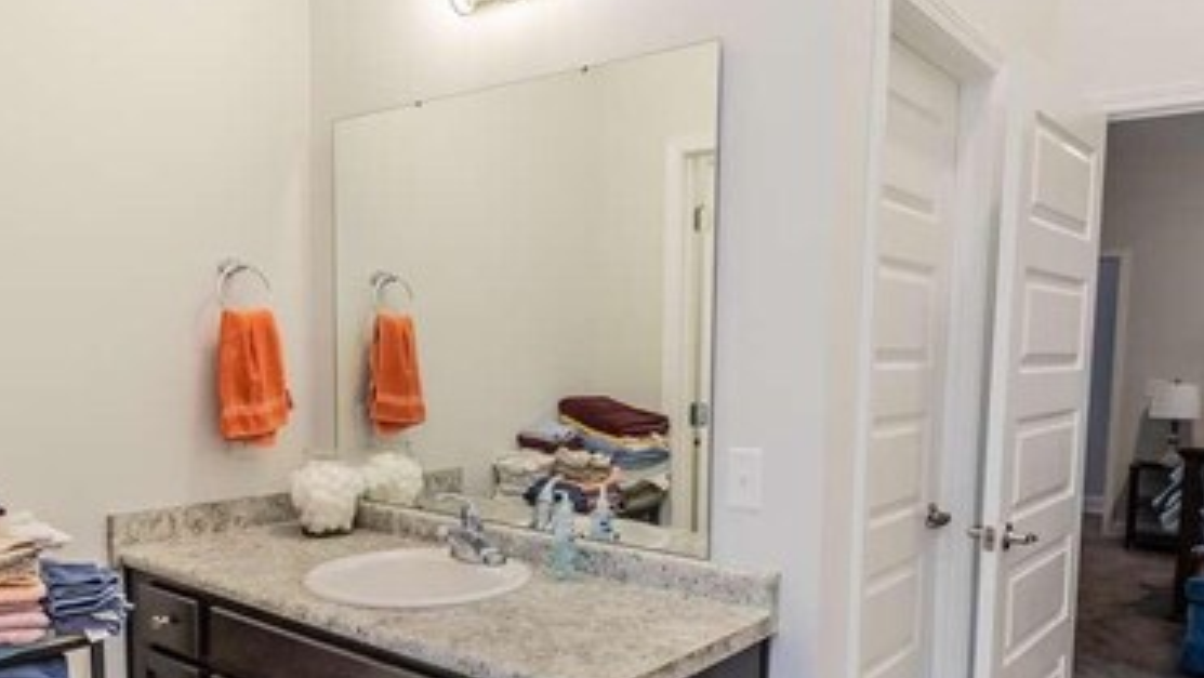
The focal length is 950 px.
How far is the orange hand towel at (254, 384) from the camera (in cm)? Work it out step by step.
Edges: (248, 306), (257, 444)
Real size ≈ 36.5 cm
Size in pixels = √((257 − 248)² + (444 − 306)²) = 138 px
Depth = focal length × real size ÷ size in pixels = 950 × 36.5 ÷ 138 = 251.3 cm
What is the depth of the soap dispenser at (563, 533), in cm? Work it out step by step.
Edges: (563, 490), (565, 577)
Real size ≈ 19.2 cm
Size in pixels = √((565 − 563)² + (577 − 490)²) = 87 px
Depth = focal length × real size ÷ size in pixels = 950 × 19.2 ÷ 87 = 209.7 cm
